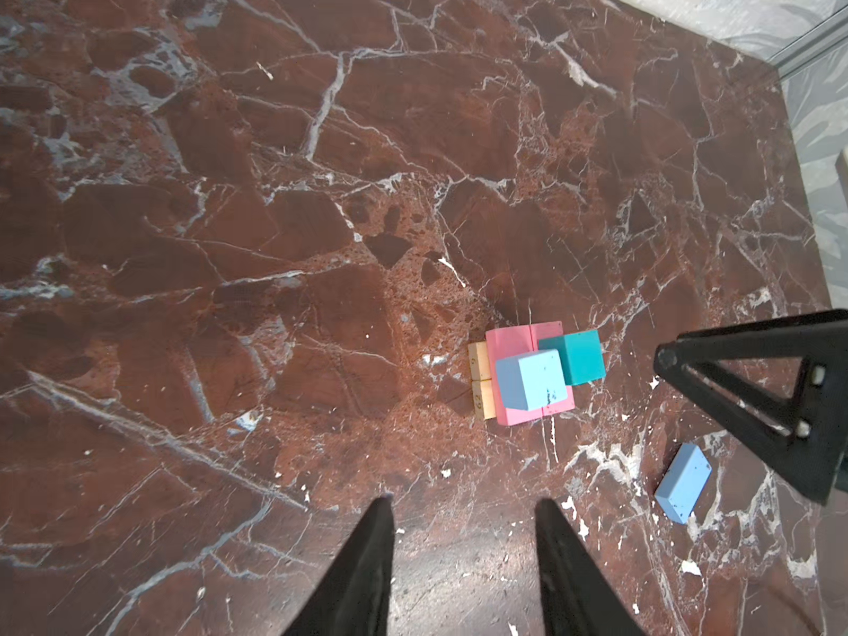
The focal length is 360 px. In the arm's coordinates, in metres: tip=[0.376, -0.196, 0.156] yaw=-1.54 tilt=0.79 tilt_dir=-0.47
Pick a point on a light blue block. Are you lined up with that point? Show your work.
Light blue block: pixel (529, 374)
Where the gripper would land, going straight down: (364, 453)
Offset right in the image ≈ 0.082 m
Offset up in the image ≈ 0.042 m
Image right, in the arm's axes = (cos(yaw), sin(yaw)) = (cos(-1.54), sin(-1.54)) = (0.031, -1.000)
Image up, in the arm's axes = (-sin(yaw), cos(yaw)) = (1.000, 0.031)
Move = offset right × image right + offset up × image up = 0.082 × (0.031, -1.000) + 0.042 × (1.000, 0.031) = (0.045, -0.081) m
Goal = tip + move = (0.376, -0.196) + (0.045, -0.081) = (0.421, -0.277) m
Distance to move = √(0.045² + (-0.081)²) = 0.093 m
Lined up (within 0.02 m)? 0.093 ≥ 0.02, so no
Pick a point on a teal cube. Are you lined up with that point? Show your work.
Teal cube: pixel (579, 347)
Where the gripper would land, going straight down: (364, 453)
Offset right in the image ≈ 0.120 m
Offset up in the image ≈ 0.059 m
Image right, in the arm's axes = (cos(yaw), sin(yaw)) = (cos(-1.54), sin(-1.54)) = (0.031, -1.000)
Image up, in the arm's axes = (-sin(yaw), cos(yaw)) = (1.000, 0.031)
Move = offset right × image right + offset up × image up = 0.120 × (0.031, -1.000) + 0.059 × (1.000, 0.031) = (0.063, -0.118) m
Goal = tip + move = (0.376, -0.196) + (0.063, -0.118) = (0.439, -0.314) m
Distance to move = √(0.063² + (-0.118)²) = 0.134 m
Lined up (within 0.02 m)? 0.134 ≥ 0.02, so no
